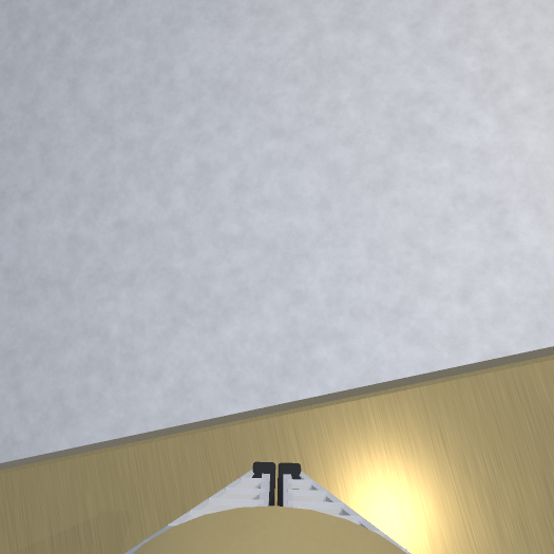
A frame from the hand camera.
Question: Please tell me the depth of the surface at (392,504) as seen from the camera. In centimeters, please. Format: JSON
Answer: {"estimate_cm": 22.0}

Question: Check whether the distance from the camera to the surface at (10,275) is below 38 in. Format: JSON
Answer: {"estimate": false}

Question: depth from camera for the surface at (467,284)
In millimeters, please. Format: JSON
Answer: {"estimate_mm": 1110}

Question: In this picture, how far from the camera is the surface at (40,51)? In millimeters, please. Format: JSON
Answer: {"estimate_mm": 1468}

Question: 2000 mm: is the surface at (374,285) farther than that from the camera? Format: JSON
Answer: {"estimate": false}

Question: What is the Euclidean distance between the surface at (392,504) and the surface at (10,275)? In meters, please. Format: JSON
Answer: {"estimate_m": 1.544}

